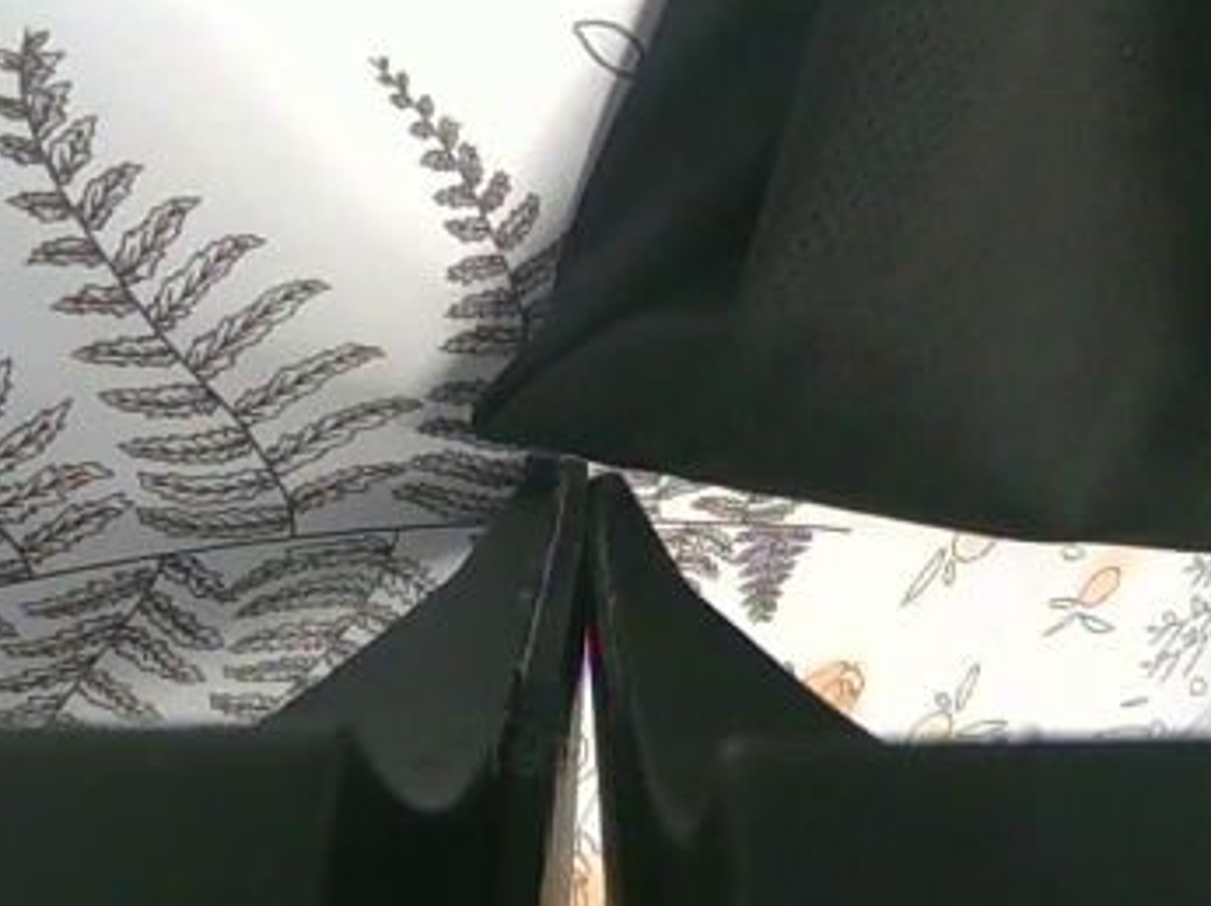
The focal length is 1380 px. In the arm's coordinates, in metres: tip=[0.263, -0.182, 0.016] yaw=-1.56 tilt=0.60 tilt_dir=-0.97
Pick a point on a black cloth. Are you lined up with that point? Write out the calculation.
Black cloth: at (1181, 110)
Spot straight below the gripper: (564, 484)
Gap right in the image ≈ 0.072 m
Gap up in the image ≈ 0.034 m
Image right, in the arm's axes = (cos(yaw), sin(yaw)) = (cos(-1.56), sin(-1.56)) = (0.011, -1.000)
Image up, in the arm's axes = (-sin(yaw), cos(yaw)) = (1.000, 0.011)
Move = gap right * image right + gap up * image up = 0.072 * (0.011, -1.000) + 0.034 * (1.000, 0.011) = (0.035, -0.072) m
Target = tip + move = (0.263, -0.182) + (0.035, -0.072) = (0.298, -0.254) m
Length of the move = sqrt(0.035^2 + (-0.072)^2) = 0.080 m
Lined up (within 0.02 m)? 0.080 >= 0.02, so no
